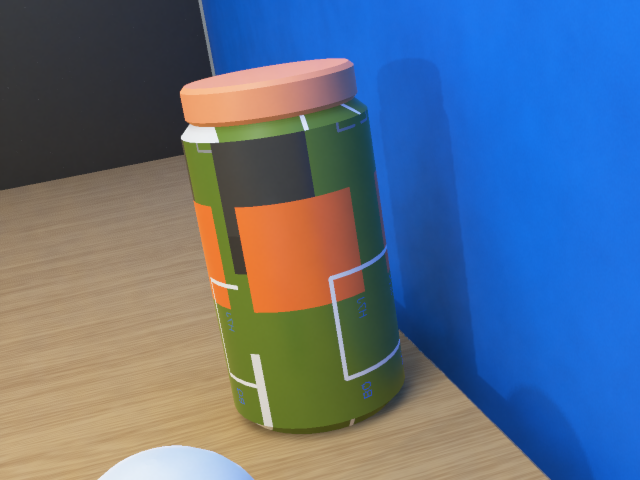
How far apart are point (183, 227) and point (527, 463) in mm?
472

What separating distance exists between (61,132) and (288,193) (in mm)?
801

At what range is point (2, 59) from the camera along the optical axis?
1025mm

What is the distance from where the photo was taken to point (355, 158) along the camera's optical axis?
0.339 m

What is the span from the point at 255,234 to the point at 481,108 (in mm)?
100

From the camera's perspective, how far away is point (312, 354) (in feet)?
1.137

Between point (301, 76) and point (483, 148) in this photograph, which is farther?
point (483, 148)

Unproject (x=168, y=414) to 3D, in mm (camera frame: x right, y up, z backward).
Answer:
(-70, -81, -402)

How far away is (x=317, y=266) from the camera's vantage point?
1.107 feet

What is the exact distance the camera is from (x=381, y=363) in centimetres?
36.2

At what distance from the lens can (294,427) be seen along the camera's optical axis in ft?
1.172

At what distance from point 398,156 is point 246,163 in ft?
0.472

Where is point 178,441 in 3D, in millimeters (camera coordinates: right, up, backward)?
(-61, -87, -375)

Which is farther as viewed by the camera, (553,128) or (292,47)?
(292,47)

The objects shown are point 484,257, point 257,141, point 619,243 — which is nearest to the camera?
point 619,243

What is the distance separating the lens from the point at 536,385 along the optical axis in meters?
0.344

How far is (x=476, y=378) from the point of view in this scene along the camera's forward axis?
0.410 m
